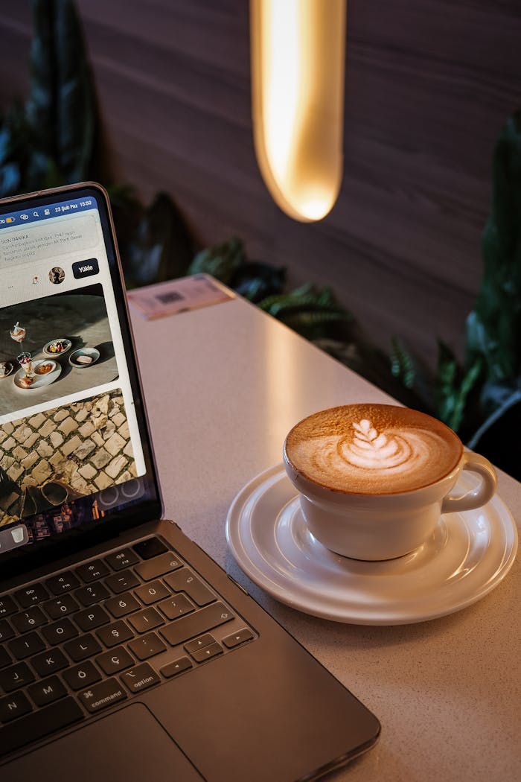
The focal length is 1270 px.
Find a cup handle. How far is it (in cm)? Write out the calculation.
Pixel: (478, 490)
Endpoints: (452, 512), (488, 460)
Apparent span = √((488 − 452)² + (512 − 460)²) = 63 px
Physical span ≈ 3.7 cm
Distance from the camera = focal length × physical span ÷ apparent span = 1270 × 3.7 ÷ 63 = 74.6 cm
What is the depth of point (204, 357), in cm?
102.2
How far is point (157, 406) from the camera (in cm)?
94.9
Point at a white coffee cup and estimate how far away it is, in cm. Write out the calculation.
Pixel: (379, 477)
Endpoints: (286, 472), (496, 483)
Apparent span = √((496 − 286)² + (483 − 472)²) = 210 px
Physical span ≈ 12.1 cm
Distance from the camera = focal length × physical span ÷ apparent span = 1270 × 12.1 ÷ 210 = 73.2 cm
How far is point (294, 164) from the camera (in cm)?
93.6
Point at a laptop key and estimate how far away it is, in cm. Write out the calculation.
Pixel: (196, 623)
Endpoints: (163, 637), (229, 609)
Apparent span = √((229 − 163)² + (637 − 609)²) = 72 px
Physical span ≈ 3.9 cm
Distance from the camera = focal length × physical span ÷ apparent span = 1270 × 3.9 ÷ 72 = 68.8 cm
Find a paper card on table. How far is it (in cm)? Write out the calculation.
Pixel: (178, 296)
Endpoints: (130, 302), (232, 292)
Apparent span = √((232 − 130)² + (302 − 292)²) = 102 px
Physical span ≈ 9.1 cm
Distance from the camera = focal length × physical span ÷ apparent span = 1270 × 9.1 ÷ 102 = 113.3 cm
